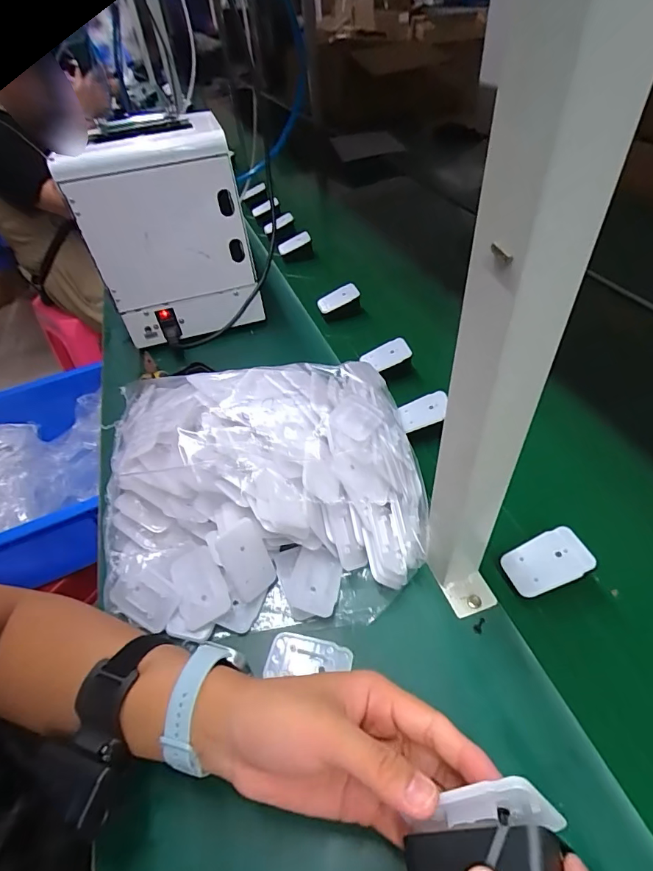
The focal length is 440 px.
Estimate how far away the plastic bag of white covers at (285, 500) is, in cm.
44.8
